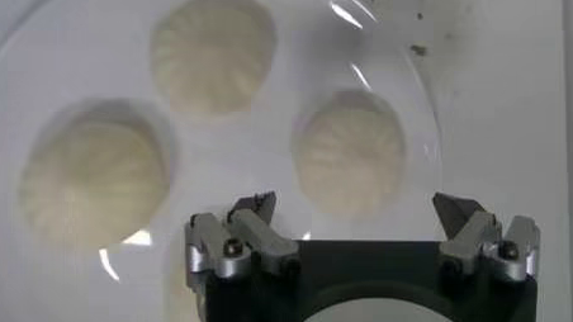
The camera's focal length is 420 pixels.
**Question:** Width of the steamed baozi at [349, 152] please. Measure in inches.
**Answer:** About 3.7 in, judging by the image.

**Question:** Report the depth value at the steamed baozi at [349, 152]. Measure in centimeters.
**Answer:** That's 32.1 cm.

